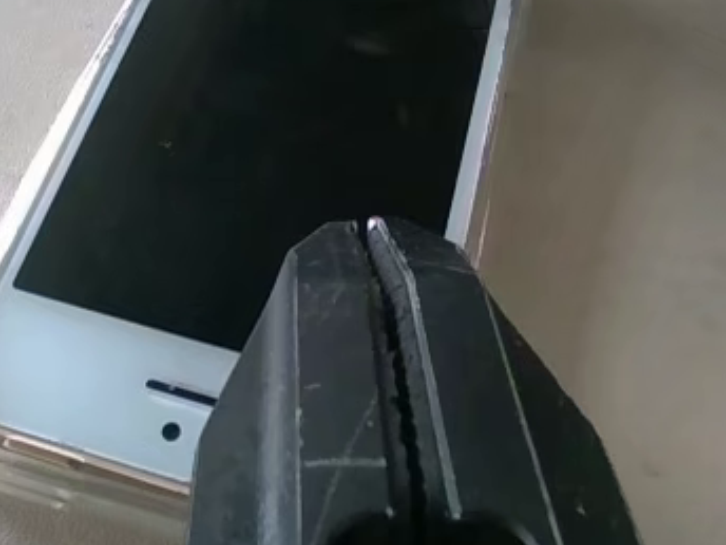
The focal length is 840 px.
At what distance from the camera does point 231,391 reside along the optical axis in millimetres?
71

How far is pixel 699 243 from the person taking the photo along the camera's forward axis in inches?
5.29

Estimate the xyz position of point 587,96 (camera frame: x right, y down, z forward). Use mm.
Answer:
(38, -30, 144)

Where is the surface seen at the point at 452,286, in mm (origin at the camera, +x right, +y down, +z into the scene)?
(8, 1, 74)

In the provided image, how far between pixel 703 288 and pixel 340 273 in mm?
78

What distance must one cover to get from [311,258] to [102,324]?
0.138 ft

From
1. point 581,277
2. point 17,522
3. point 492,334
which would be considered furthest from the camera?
point 581,277

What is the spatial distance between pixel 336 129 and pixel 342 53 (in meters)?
0.014

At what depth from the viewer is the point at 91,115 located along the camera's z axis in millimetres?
122

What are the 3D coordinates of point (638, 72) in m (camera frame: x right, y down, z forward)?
(0.048, -0.035, 0.147)

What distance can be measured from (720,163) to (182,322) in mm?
92

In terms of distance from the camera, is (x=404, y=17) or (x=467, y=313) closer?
(x=467, y=313)

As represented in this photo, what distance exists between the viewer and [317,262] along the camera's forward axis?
3.05 inches

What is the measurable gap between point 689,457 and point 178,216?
7.8 cm

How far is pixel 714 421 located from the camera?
0.122m

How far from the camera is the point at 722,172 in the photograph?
0.461 ft

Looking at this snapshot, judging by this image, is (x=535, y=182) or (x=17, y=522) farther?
(x=535, y=182)

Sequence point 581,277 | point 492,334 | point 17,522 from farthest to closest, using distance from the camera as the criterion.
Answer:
point 581,277 → point 17,522 → point 492,334

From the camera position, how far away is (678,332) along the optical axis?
12.8 centimetres

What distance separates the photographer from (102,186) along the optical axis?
118 millimetres

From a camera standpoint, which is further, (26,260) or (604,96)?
(604,96)

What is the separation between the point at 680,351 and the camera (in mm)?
126

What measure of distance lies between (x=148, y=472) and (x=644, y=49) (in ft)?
0.366
